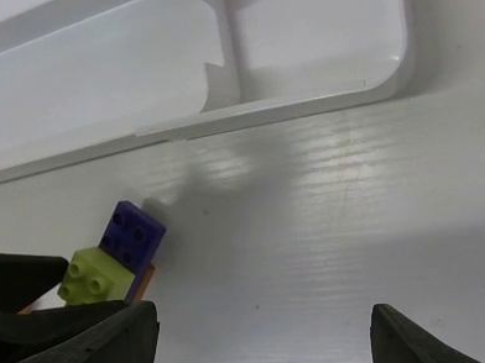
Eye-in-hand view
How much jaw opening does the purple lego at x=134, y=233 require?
~3 centimetres

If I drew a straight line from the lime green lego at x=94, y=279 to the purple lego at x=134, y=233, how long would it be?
~3 centimetres

